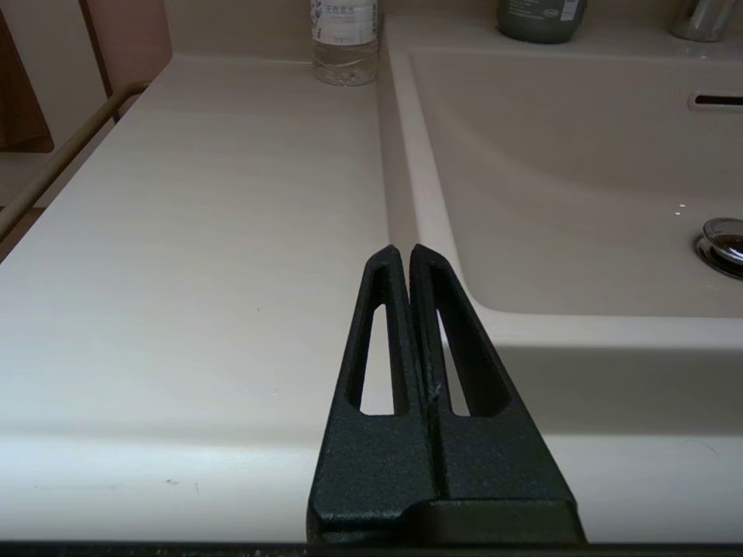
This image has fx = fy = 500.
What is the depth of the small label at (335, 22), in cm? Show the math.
True span ~ 6.2 cm
Edges: (312, 22), (377, 22)
Apparent span = 377 - 312 = 65 px
Depth = focal length * true span / apparent span = 500 * 6.2 / 65 = 47.7 cm
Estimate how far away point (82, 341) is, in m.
0.250
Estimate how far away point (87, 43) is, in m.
0.532
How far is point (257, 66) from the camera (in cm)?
52.9
